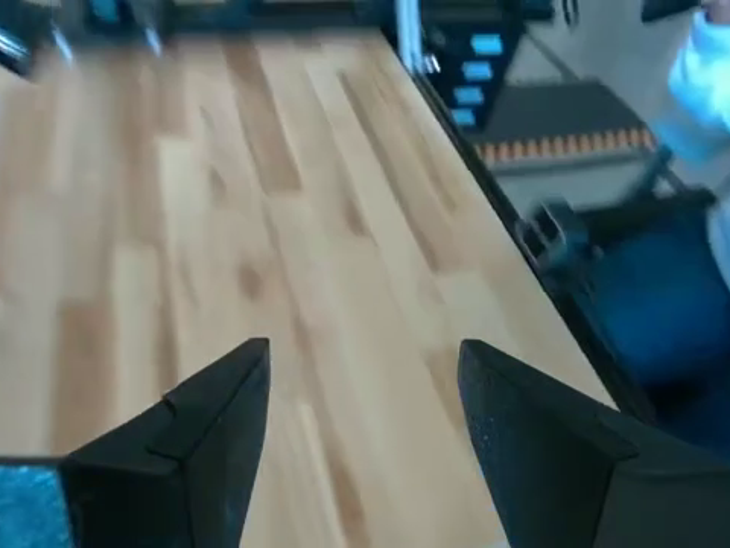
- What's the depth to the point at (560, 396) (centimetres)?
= 8.0
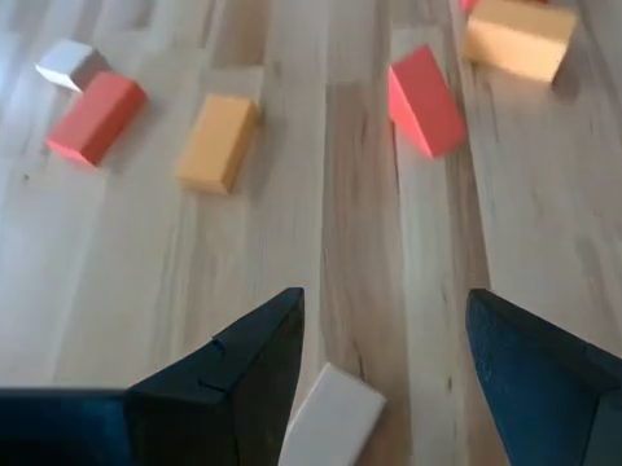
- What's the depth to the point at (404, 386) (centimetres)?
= 19.6
